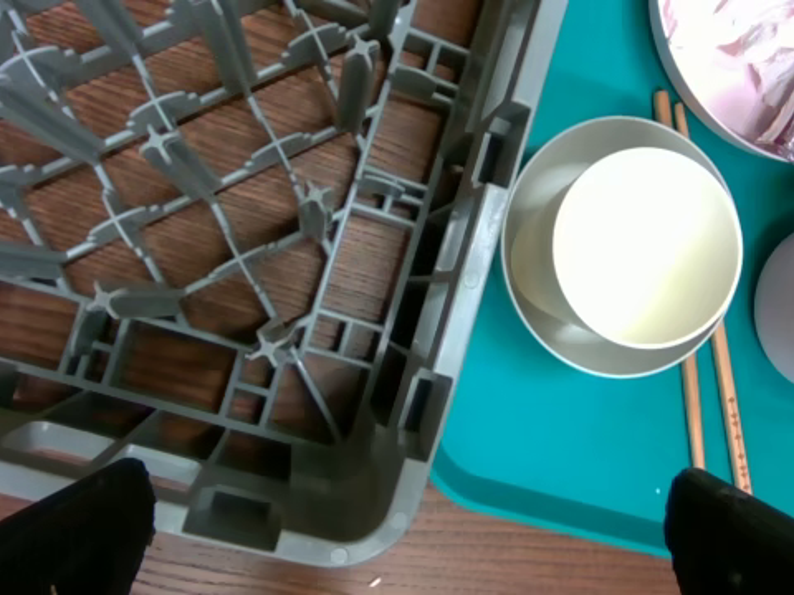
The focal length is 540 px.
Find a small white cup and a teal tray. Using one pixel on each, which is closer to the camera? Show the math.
Small white cup: at (626, 263), depth ≈ 20.4 cm
Teal tray: at (563, 453), depth ≈ 29.0 cm
Compare the depths: 20.4 < 29.0
Answer: small white cup
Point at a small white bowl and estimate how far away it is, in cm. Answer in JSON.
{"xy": [602, 138], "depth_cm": 24.4}
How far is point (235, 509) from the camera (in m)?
0.182
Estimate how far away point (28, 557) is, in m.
0.065
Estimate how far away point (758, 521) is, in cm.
7.3
